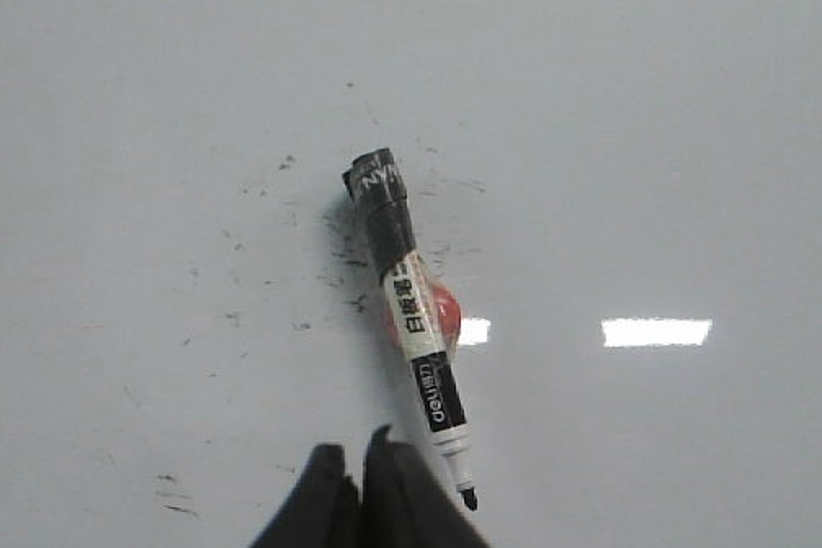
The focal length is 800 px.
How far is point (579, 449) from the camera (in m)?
0.316
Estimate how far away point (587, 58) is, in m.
0.328
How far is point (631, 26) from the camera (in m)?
0.329
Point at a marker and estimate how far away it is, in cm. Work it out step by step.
Location: (376, 190)
Opposite edges: (364, 154), (467, 456)
Apparent span = sqrt((467 - 364)**2 + (456 - 154)**2) = 319 px
Physical span ~ 11.9 cm
Distance from the camera = focal length * physical span / apparent span = 800 * 11.9 / 319 = 29.8 cm
